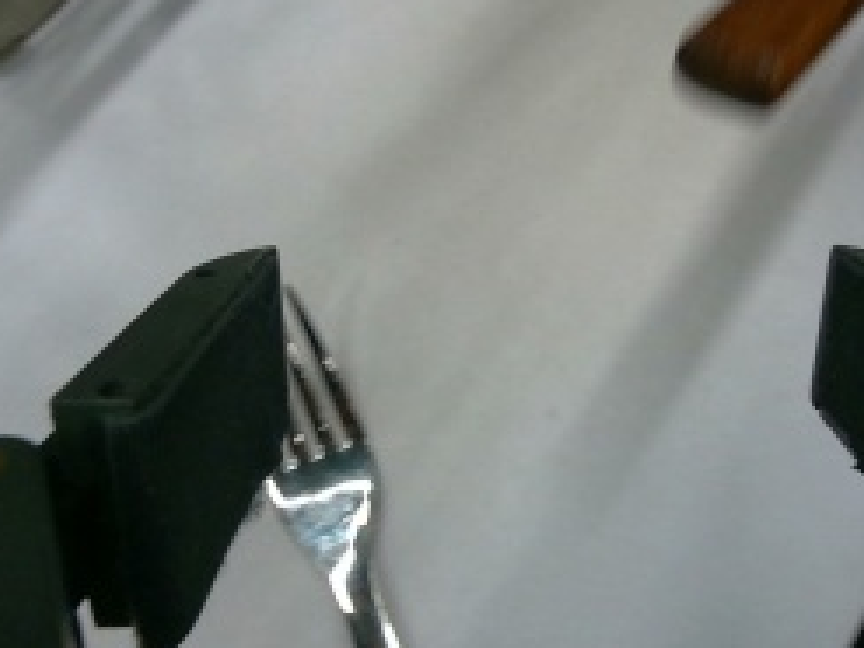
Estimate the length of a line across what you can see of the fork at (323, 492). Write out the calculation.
Physical span ≈ 7.2 cm
Endpoints: (295, 295), (341, 610)
Apparent span = √((341 - 295)² + (610 - 295)²) = 318 px
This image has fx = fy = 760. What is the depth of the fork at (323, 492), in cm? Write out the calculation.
Distance = focal length · physical span / apparent span = 760 · 7.2 / 318 = 17.2 cm
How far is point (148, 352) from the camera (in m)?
0.07
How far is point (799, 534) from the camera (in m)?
0.18
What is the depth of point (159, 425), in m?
0.07
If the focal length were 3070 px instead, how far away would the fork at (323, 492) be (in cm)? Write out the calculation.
Distance = focal length · physical span / apparent span = 3070 · 7.2 / 318 = 69.5 cm
